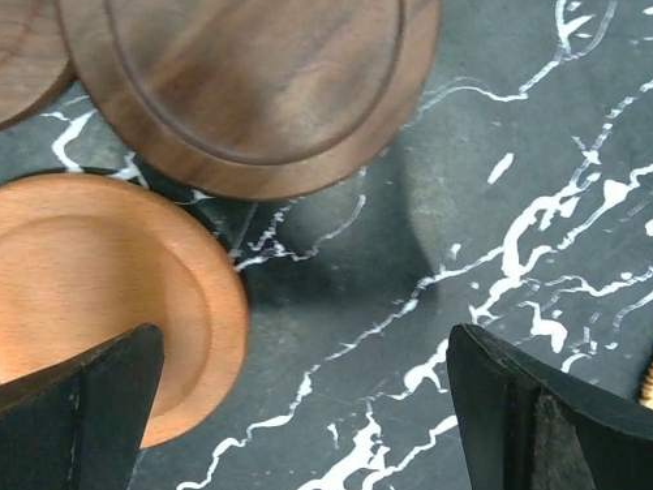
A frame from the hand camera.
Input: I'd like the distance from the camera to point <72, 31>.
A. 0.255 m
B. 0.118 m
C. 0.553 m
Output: B. 0.118 m
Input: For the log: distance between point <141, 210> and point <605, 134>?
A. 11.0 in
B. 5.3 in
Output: B. 5.3 in
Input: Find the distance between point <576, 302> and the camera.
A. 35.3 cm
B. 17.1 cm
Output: B. 17.1 cm
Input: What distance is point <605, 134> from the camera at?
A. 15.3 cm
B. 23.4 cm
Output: A. 15.3 cm
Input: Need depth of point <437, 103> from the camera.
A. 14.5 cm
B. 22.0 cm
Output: A. 14.5 cm
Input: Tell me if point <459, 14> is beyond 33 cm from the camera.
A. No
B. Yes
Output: A. No
